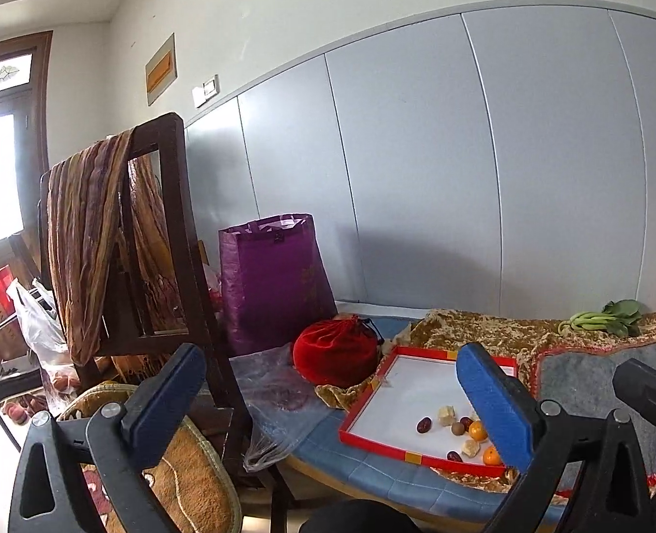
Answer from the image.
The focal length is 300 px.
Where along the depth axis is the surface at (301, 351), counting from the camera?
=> 22.4 in
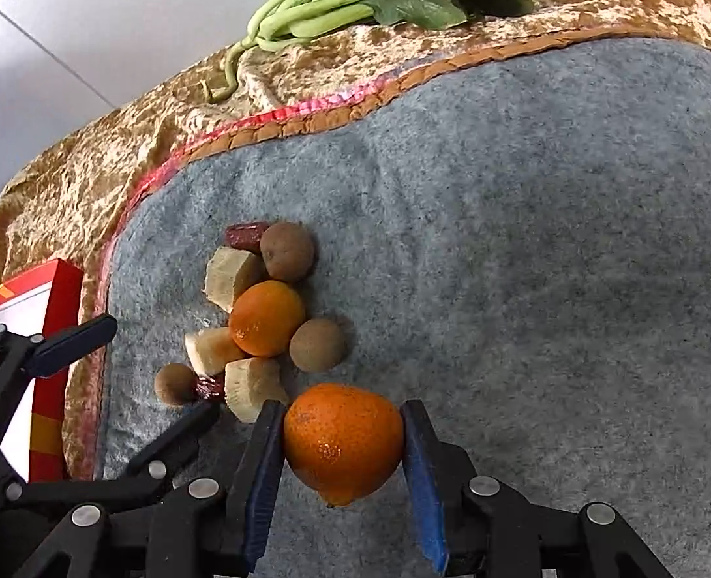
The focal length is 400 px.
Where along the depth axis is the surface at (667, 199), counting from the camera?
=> 4.8 in
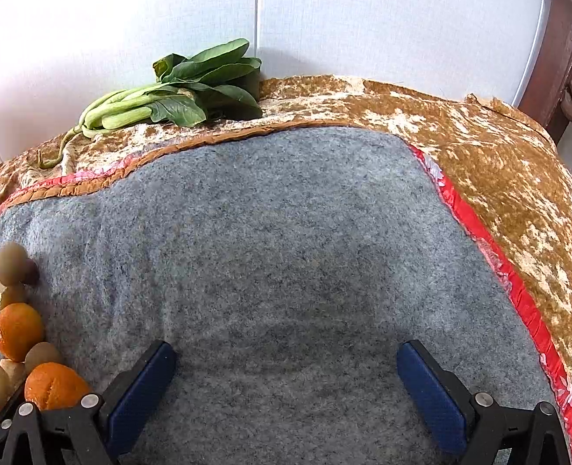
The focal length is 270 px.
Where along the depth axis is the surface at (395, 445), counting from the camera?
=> 2.7 in
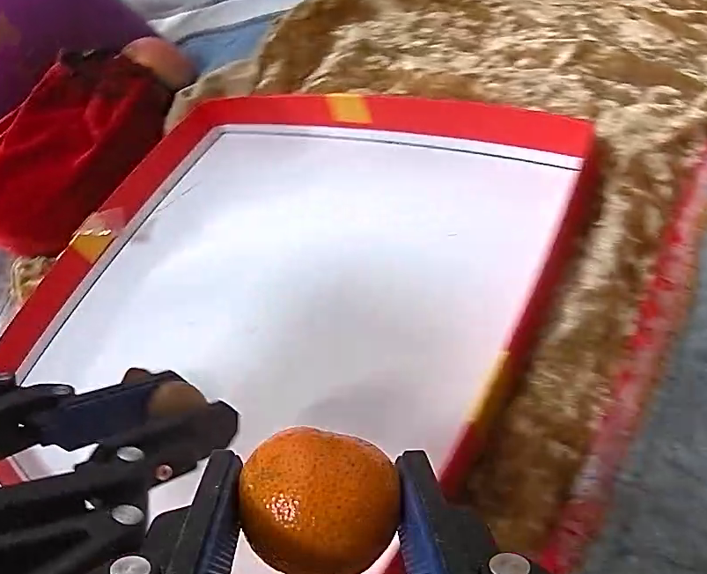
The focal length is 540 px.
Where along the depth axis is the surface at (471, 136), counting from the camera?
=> 9.9 in
